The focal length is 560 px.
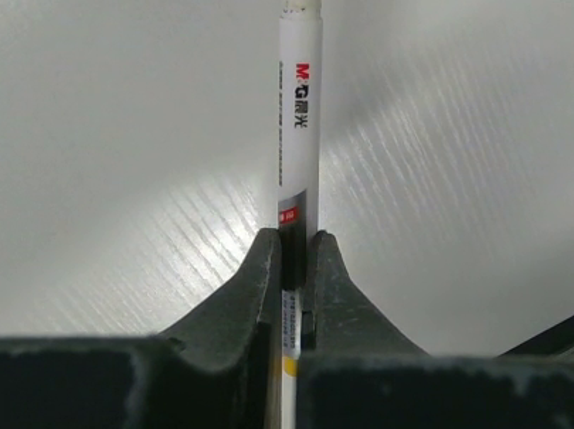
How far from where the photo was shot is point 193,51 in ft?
0.561

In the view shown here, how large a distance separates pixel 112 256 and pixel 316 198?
0.091 m

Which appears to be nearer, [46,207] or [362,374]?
[362,374]

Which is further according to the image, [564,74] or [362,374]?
[564,74]

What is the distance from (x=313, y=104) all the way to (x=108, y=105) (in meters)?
0.080

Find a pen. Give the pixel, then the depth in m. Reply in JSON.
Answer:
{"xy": [298, 46], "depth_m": 0.119}

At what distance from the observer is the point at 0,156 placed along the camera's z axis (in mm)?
178

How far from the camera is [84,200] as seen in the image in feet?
0.612

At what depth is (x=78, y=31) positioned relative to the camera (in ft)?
0.542

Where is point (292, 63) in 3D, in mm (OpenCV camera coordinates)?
(1, -33, 120)

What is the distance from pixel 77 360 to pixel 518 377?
27 millimetres

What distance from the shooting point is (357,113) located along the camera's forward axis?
0.185 metres

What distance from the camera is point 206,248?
0.199 m

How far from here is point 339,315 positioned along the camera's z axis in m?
0.089

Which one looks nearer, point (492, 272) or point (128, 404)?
point (128, 404)

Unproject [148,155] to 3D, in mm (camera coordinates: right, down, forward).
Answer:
(-45, -20, 183)

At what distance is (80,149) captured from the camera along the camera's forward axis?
0.180 metres

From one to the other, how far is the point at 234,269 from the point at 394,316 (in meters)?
0.067
